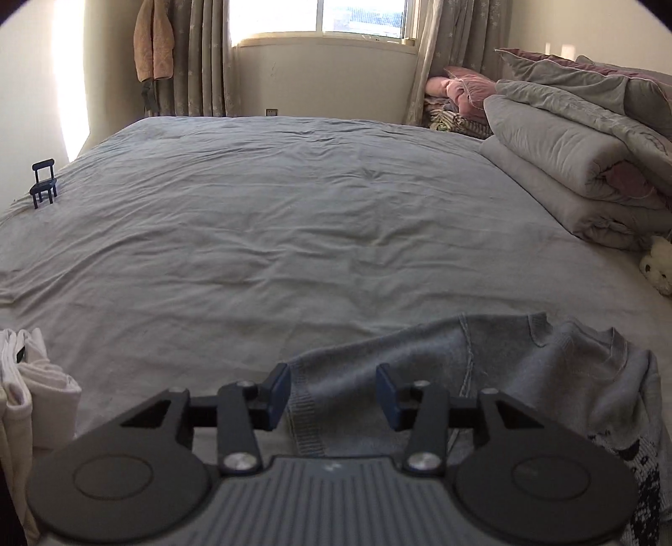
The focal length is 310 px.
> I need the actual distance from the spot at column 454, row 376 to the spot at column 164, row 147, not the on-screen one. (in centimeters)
99.6 centimetres
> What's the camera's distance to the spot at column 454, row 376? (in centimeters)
25.7 centimetres
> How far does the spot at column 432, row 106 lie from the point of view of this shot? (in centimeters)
171.2 centimetres
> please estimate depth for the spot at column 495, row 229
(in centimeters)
49.4 centimetres
